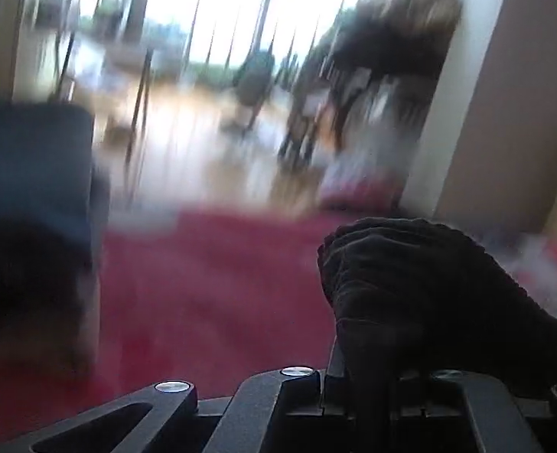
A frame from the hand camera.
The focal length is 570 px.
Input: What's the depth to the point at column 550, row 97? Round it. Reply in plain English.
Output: The camera is separated from the point at column 550, row 97 by 1.5m.
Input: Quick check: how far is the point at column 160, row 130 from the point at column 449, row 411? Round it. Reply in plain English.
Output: The distance separating the point at column 160, row 130 and the point at column 449, row 411 is roughly 2.2m.
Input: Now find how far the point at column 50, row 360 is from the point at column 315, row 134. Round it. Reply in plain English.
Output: The vector from the point at column 315, row 134 to the point at column 50, row 360 has a length of 1.8m.
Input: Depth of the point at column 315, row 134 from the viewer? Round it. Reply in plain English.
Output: The camera depth at the point at column 315, row 134 is 2.1m.
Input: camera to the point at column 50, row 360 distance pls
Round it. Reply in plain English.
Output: The point at column 50, row 360 sits 0.4m from the camera.
